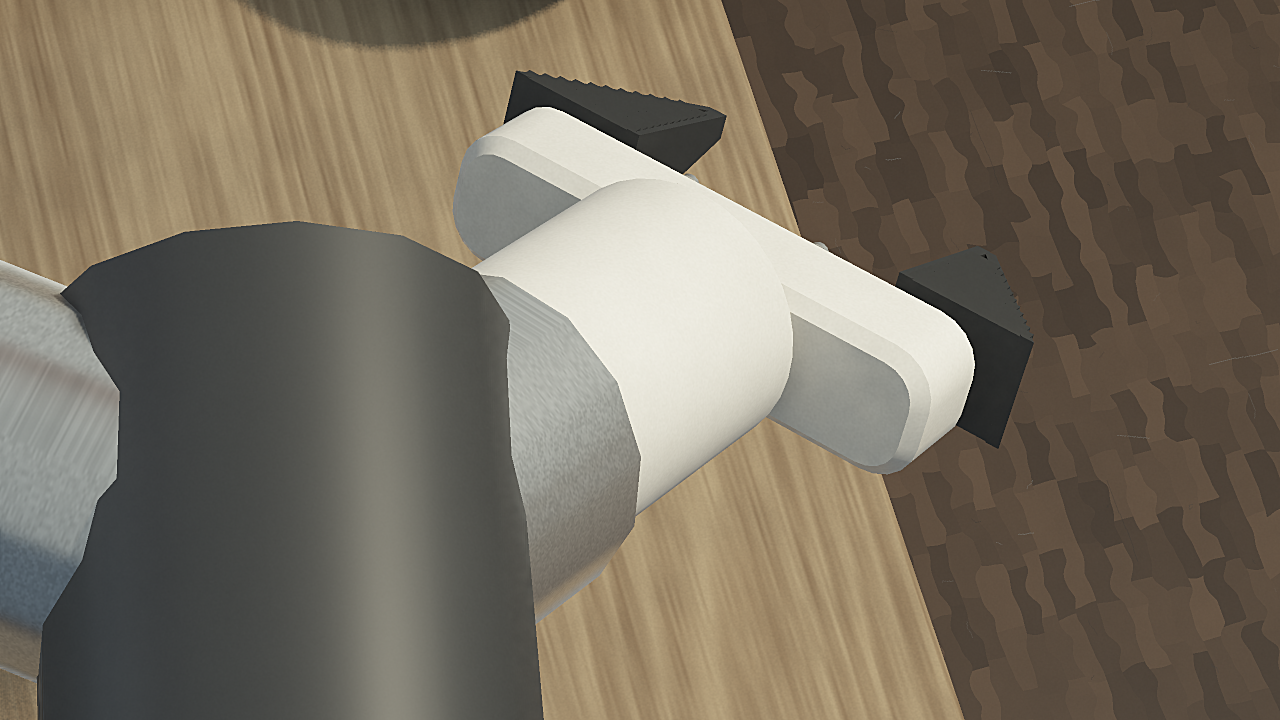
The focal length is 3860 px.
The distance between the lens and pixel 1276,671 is 1.74 m.
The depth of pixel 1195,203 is 1.86 m.
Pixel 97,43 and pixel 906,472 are 0.68 m apart.
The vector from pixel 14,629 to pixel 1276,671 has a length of 1.12 m.
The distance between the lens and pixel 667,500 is 1.12 m.
